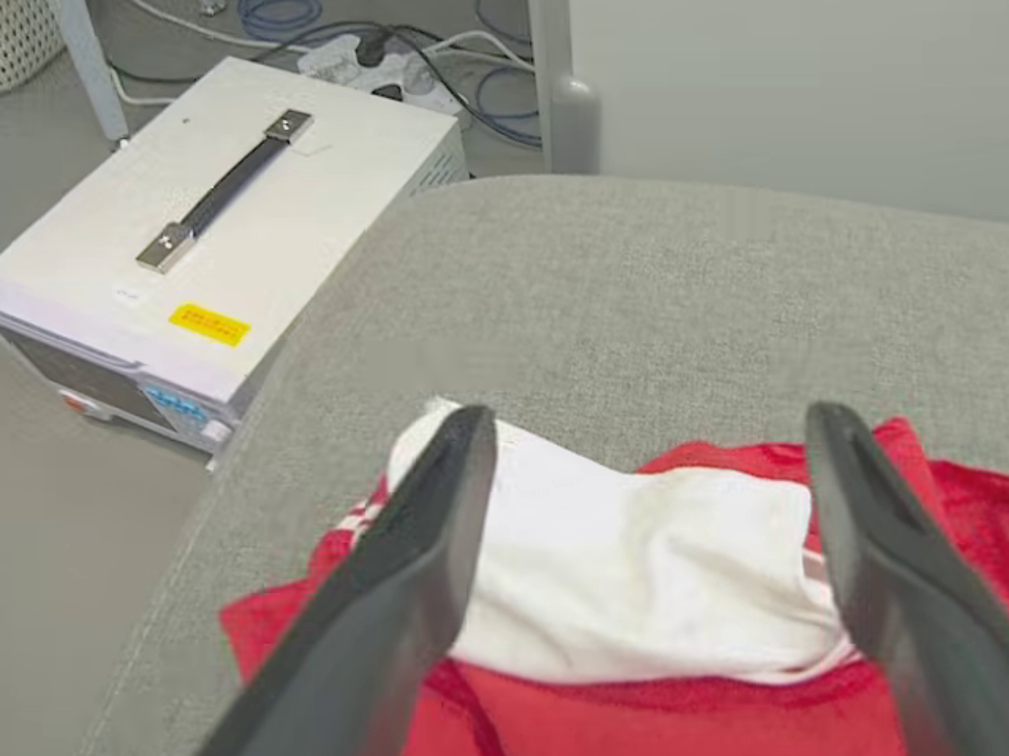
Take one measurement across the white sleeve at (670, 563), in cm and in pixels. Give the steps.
Actual span ≈ 5.4 cm
Endpoints: (647, 679), (690, 468)
Span in pixels = sqrt((690 - 647)^2 + (679 - 468)^2) = 215 px
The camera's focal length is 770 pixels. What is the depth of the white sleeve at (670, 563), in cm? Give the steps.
Depth = focal length * actual span / span in pixels = 770 * 5.4 / 215 = 19.3 cm
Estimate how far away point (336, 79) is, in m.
0.942
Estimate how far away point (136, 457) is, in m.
0.708
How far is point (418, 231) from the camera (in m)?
0.377
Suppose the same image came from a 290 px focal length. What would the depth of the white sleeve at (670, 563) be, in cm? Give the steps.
Depth = focal length * actual span / span in pixels = 290 * 5.4 / 215 = 7.3 cm
